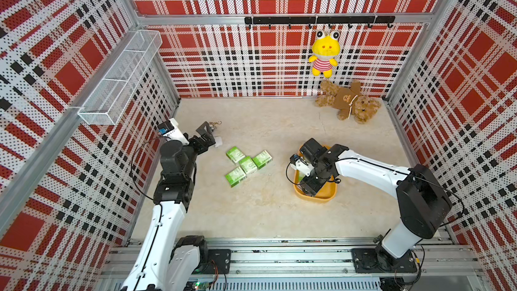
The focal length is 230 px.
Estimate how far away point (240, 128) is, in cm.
112.7
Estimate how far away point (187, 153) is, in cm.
65.4
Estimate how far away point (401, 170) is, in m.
0.501
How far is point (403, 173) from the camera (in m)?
0.493
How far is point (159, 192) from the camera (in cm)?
55.4
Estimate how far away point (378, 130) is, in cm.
111.4
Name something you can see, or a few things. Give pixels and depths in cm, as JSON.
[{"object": "brown teddy bear", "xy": [349, 102], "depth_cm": 111.2}, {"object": "white wire mesh basket", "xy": [105, 105], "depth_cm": 69.7}, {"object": "yellow frog plush toy", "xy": [323, 61], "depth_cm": 99.9}, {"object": "aluminium base rail", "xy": [263, 267], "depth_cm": 74.3}]
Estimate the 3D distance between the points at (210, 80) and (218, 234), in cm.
75.0
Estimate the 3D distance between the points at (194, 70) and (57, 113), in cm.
62.4
